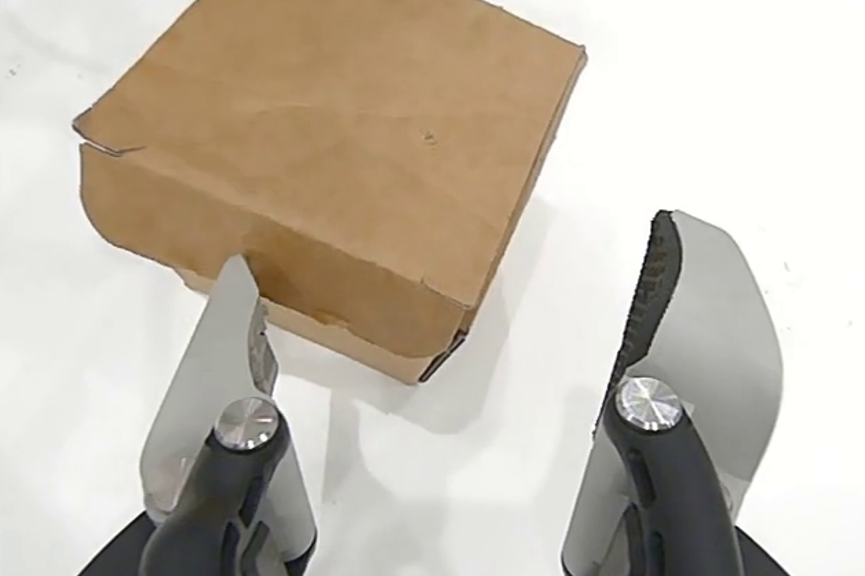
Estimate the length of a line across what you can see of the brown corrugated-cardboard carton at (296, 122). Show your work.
Physical span ≈ 8.0 cm
Endpoints: (148, 51), (513, 226)
Span in the image = √((513 - 148)² + (226 - 51)²) = 405 px
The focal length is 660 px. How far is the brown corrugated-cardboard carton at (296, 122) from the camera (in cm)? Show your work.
Distance from the camera = focal length × physical span / span in the image = 660 × 8.0 / 405 = 13.0 cm
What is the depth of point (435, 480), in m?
0.204
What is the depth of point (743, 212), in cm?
24.3
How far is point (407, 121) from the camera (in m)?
0.133
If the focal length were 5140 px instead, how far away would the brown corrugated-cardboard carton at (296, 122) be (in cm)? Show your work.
Distance from the camera = focal length × physical span / span in the image = 5140 × 8.0 / 405 = 101.5 cm
